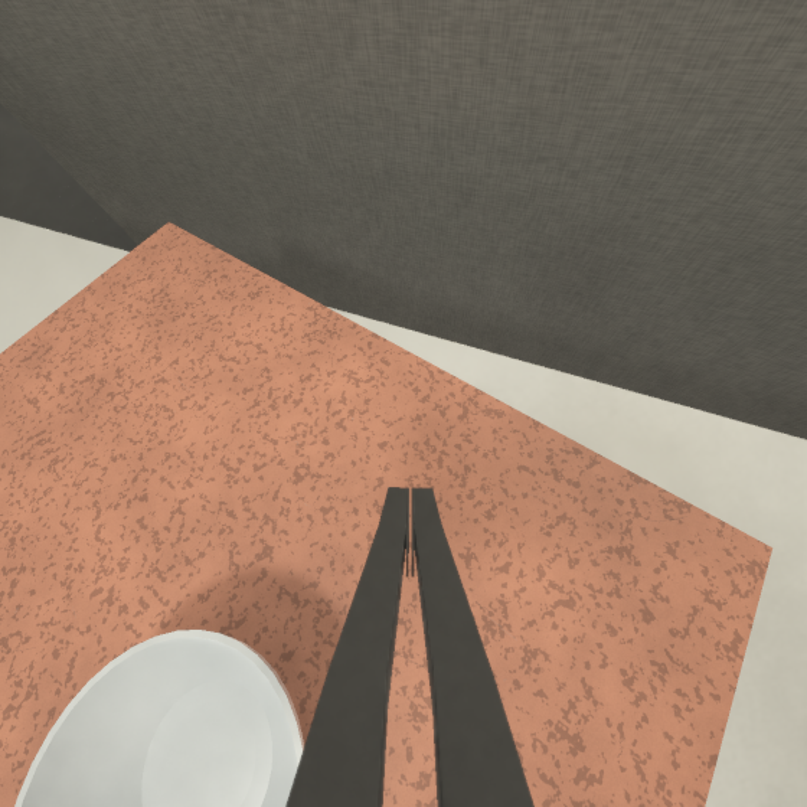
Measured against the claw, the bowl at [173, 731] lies left.
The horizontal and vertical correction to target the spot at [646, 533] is 138 mm to the right and 41 mm down.
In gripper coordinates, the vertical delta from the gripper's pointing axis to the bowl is 122 mm down.
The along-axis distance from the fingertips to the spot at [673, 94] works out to 189 mm.
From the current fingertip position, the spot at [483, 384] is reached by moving 53 mm to the right, 30 mm up and 98 mm forward.
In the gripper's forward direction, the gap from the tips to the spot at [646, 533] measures 26 mm.
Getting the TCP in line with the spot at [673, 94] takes 205 mm to the right and 242 mm up.
